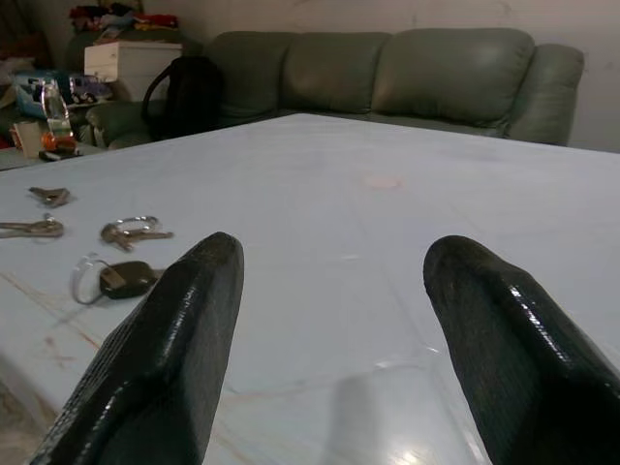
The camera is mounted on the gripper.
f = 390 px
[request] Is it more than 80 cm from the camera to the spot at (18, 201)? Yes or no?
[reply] No
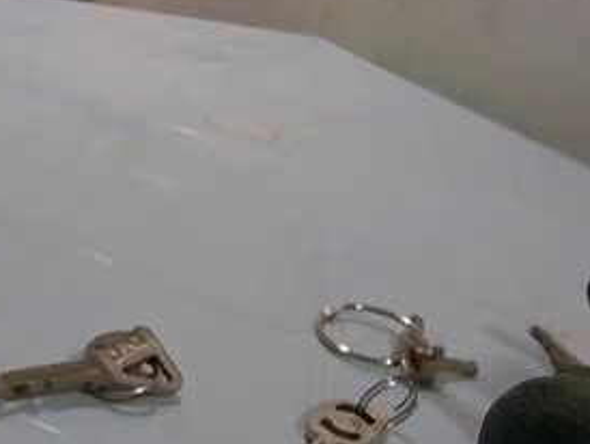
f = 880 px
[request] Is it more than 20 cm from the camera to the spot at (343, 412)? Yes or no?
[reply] Yes
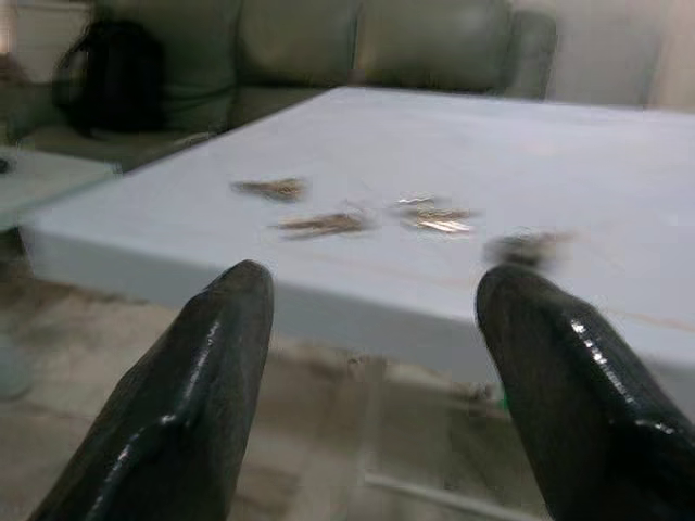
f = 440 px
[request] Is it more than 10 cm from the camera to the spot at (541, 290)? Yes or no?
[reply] No
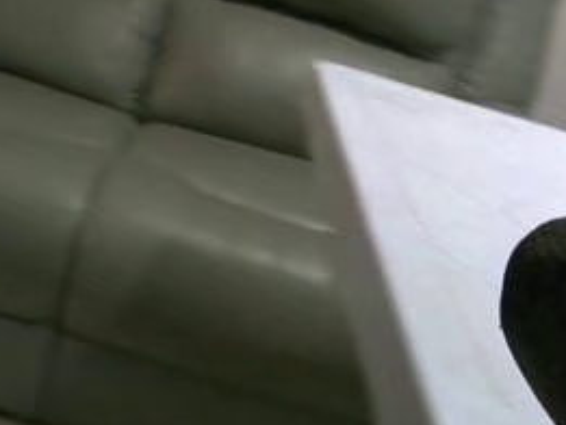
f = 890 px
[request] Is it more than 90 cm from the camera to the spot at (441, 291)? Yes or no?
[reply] No
